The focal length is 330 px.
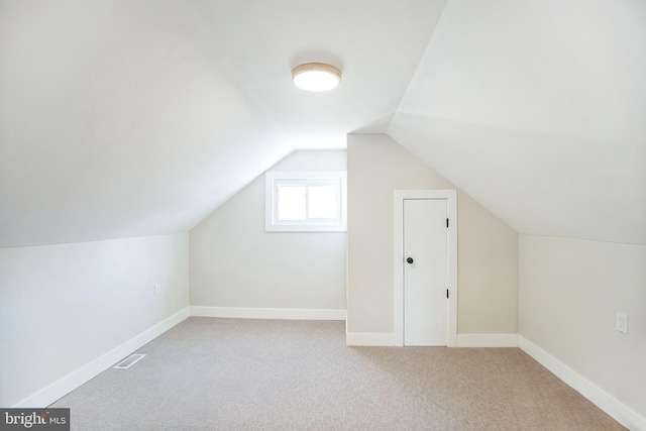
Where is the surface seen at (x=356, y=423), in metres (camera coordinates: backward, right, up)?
(-2.23, 0.23, -1.41)

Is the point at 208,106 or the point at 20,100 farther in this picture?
the point at 208,106

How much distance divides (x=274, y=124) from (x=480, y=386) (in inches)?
119

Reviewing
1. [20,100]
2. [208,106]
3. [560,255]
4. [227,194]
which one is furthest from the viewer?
[227,194]

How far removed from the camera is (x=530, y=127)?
1.79m

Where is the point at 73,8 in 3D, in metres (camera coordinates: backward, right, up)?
(-1.18, -0.89, 0.74)

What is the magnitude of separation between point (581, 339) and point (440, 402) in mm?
1267

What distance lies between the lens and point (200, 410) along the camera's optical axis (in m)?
2.39

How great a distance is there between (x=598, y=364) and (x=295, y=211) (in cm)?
359

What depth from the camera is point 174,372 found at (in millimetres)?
2965

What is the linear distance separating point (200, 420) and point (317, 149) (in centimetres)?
344

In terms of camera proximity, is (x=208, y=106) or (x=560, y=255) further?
(x=560, y=255)

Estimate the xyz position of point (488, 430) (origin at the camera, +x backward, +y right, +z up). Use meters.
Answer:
(-2.16, 1.09, -1.41)

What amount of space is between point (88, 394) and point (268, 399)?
1433mm

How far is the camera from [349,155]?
3695mm

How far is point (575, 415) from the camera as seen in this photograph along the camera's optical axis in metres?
2.31

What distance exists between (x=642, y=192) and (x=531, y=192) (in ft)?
2.67

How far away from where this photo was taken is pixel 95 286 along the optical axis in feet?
9.80

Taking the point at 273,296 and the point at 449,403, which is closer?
the point at 449,403

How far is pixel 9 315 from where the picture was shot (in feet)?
7.32

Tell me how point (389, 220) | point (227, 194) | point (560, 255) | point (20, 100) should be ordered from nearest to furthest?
1. point (20, 100)
2. point (560, 255)
3. point (389, 220)
4. point (227, 194)

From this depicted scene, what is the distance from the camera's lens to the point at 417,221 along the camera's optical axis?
3.67 meters

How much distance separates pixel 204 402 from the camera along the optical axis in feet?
8.18
